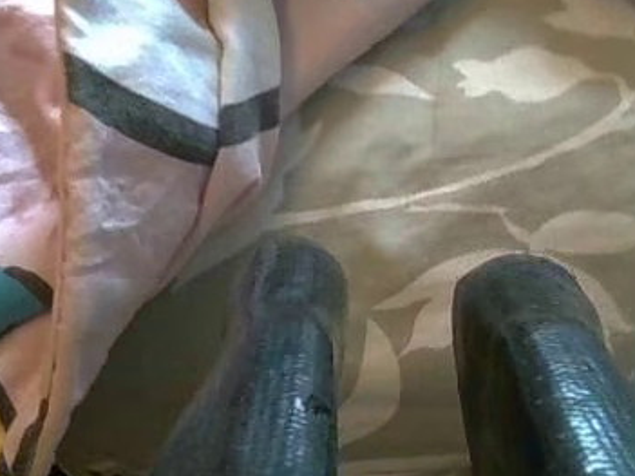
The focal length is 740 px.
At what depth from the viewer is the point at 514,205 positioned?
0.741 ft

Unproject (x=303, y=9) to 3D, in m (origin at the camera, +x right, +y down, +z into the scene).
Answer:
(-0.005, -0.072, 0.231)

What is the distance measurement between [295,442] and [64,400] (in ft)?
0.410

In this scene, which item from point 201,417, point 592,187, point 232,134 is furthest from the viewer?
point 592,187

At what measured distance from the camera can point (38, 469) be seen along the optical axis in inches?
6.94

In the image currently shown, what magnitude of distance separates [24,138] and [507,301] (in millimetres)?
167

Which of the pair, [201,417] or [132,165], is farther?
[132,165]

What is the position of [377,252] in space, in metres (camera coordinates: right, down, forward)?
(0.018, 0.005, 0.228)

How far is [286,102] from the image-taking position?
228 mm

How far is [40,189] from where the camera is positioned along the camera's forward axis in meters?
0.203

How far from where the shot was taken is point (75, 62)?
16.3cm

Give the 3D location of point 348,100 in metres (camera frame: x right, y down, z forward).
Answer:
(0.010, -0.045, 0.240)

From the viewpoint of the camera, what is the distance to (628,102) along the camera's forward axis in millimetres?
229

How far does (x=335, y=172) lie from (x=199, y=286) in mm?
56

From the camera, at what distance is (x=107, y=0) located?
17.4cm

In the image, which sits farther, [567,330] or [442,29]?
[442,29]

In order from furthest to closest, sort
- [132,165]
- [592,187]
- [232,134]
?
[592,187] > [232,134] > [132,165]

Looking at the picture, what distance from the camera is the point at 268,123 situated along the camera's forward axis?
0.693 ft

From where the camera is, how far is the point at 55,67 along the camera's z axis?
0.216 metres

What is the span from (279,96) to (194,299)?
0.067 metres

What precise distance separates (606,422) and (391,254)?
0.554 feet

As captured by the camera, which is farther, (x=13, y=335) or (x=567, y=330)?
(x=13, y=335)

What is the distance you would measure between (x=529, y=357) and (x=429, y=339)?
162mm
